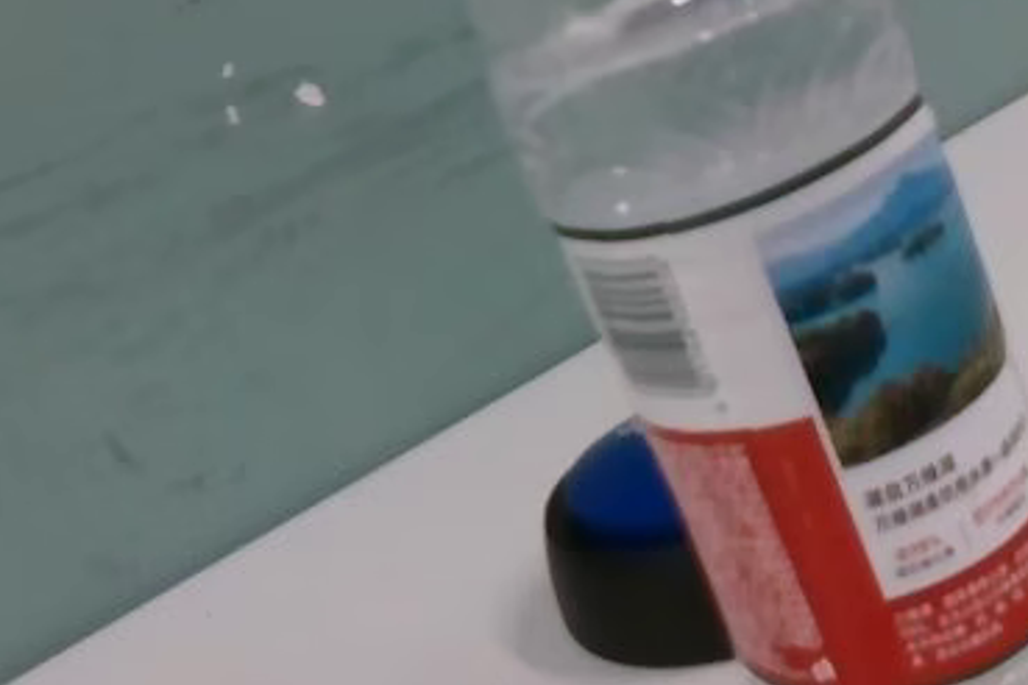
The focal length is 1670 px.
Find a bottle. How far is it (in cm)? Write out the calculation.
Position in the image: (717, 118)
Edges: (574, 278), (944, 153)
Span in the image = sqrt((944 - 574)^2 + (278 - 153)^2) = 391 px
Actual span ≈ 6.0 cm
Depth = focal length * actual span / span in the image = 1670 * 6.0 / 391 = 25.6 cm
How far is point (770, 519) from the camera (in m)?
0.271
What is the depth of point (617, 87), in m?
0.252
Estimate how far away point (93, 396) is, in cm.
52.6
